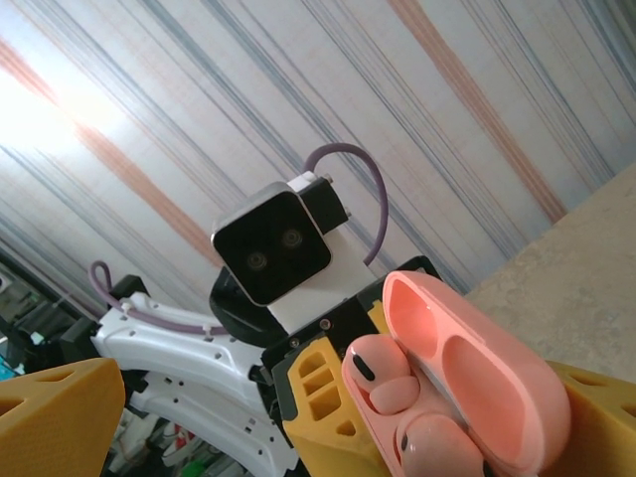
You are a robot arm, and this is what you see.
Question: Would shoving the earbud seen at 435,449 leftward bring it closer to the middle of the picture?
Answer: Yes.

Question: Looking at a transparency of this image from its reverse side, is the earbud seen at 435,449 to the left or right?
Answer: Left.

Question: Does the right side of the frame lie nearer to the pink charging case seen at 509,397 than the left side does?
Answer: Yes.

